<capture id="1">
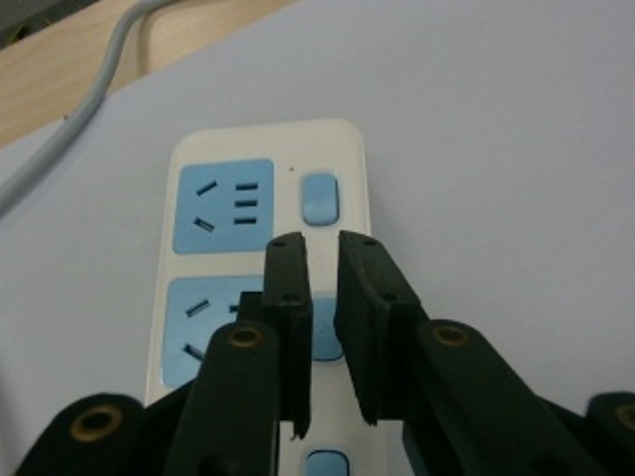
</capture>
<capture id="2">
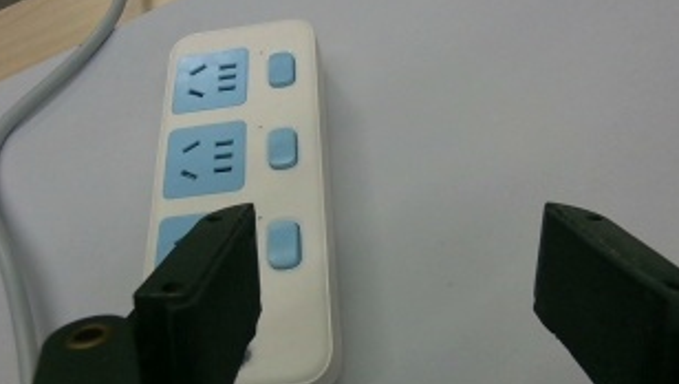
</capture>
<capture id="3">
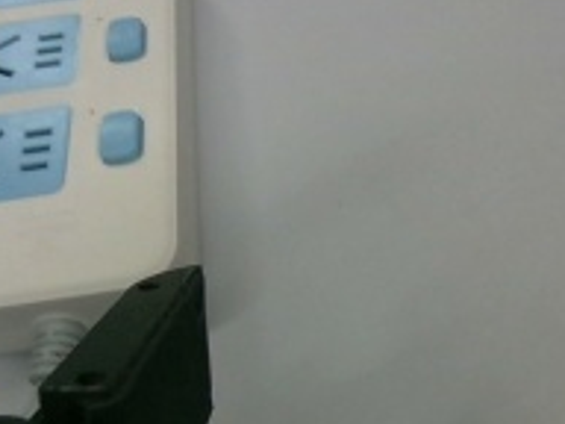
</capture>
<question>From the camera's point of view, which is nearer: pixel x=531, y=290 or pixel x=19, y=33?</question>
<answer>Pixel x=531, y=290</answer>
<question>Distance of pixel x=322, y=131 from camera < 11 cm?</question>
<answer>No</answer>
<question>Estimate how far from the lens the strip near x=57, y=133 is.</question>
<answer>19.7 cm</answer>
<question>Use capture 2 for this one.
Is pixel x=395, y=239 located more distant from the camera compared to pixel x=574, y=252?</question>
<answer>Yes</answer>
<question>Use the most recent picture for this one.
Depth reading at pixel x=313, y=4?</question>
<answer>26.6 cm</answer>
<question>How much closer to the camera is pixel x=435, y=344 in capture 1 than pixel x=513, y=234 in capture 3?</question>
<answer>12.4 cm</answer>
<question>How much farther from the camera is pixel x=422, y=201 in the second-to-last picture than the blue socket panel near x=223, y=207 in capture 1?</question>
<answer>6.7 cm</answer>
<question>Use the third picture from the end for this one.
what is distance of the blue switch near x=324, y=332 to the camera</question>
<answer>12.7 cm</answer>
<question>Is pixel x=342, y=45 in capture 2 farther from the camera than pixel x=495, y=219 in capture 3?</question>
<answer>Yes</answer>
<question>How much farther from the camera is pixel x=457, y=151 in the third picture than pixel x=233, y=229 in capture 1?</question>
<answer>7.3 cm</answer>
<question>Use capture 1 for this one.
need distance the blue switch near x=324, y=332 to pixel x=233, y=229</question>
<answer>4.5 cm</answer>
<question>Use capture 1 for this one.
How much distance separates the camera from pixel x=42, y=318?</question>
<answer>16.8 cm</answer>
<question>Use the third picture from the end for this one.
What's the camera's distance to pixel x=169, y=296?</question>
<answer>13.5 cm</answer>
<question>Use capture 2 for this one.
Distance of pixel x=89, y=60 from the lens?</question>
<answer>28.0 cm</answer>
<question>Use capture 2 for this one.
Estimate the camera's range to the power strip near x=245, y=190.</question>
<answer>19.0 cm</answer>
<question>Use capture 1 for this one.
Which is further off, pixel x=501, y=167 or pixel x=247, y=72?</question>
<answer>Pixel x=247, y=72</answer>
